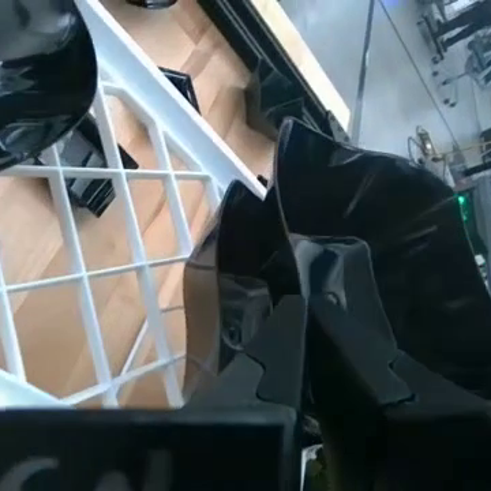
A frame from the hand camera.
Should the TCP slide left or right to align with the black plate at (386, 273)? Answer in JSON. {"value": "right"}
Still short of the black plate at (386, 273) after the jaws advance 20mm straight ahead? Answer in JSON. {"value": true}
